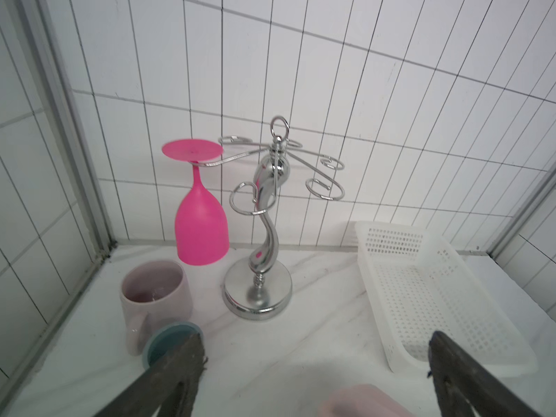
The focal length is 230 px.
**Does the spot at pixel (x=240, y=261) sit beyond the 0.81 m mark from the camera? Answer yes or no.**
no

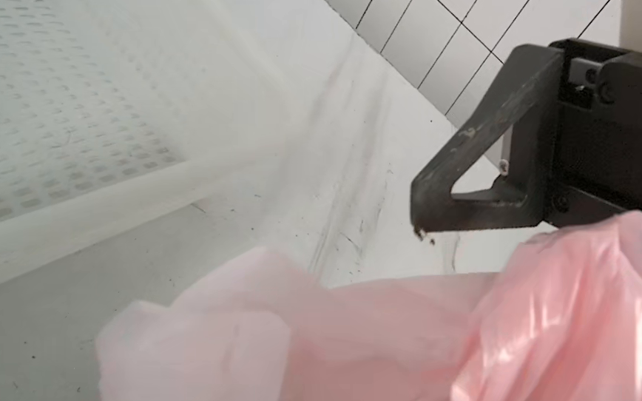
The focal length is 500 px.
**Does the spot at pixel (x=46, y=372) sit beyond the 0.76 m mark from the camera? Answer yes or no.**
no

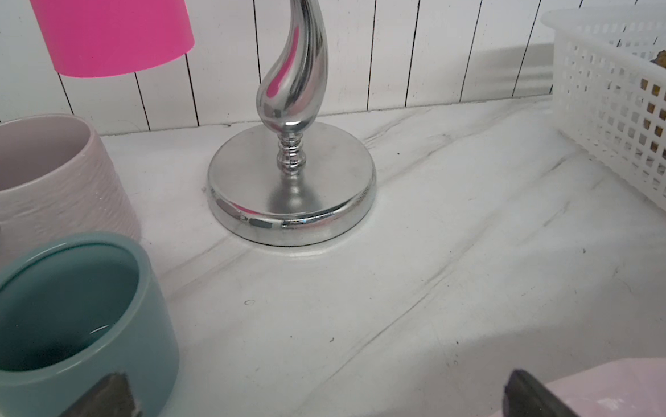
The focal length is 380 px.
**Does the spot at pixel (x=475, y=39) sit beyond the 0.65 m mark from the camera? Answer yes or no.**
no

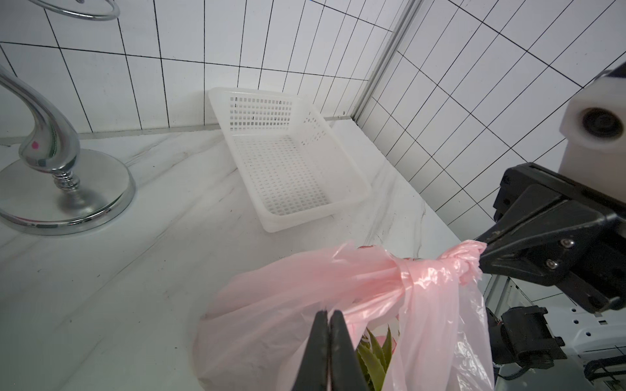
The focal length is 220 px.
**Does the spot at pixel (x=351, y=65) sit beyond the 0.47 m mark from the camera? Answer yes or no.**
yes

